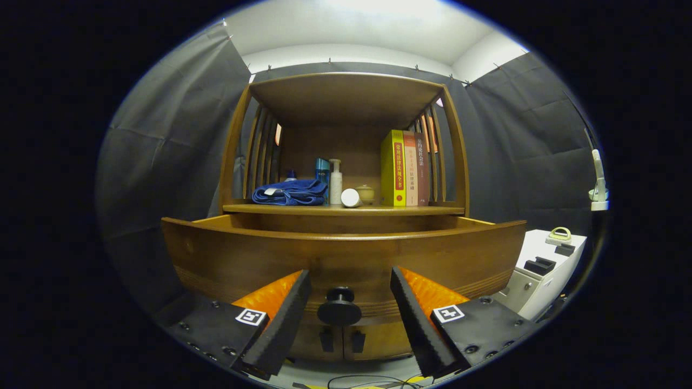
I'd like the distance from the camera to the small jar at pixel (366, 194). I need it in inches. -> 24.6 inches
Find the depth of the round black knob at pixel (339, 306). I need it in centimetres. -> 10.5 centimetres
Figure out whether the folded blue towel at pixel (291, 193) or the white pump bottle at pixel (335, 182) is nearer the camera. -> The folded blue towel
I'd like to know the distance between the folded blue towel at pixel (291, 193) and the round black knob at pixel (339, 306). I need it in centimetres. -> 36.7 centimetres
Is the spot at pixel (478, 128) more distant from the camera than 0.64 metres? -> Yes
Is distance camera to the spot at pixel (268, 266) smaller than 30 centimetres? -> Yes
